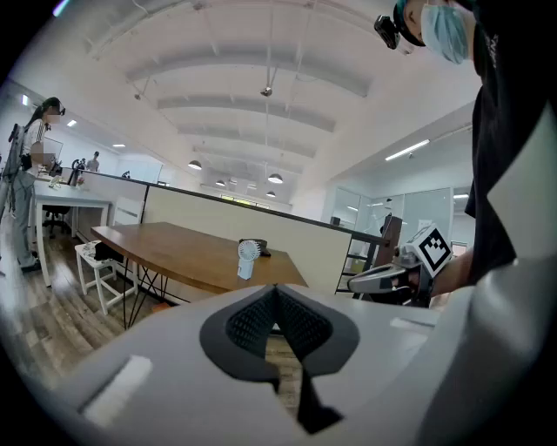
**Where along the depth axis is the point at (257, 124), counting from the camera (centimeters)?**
About 338 cm

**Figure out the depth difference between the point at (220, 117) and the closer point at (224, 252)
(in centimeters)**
About 250 cm

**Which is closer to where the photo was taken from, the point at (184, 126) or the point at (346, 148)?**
The point at (346, 148)

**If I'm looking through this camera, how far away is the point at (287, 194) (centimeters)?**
About 582 cm

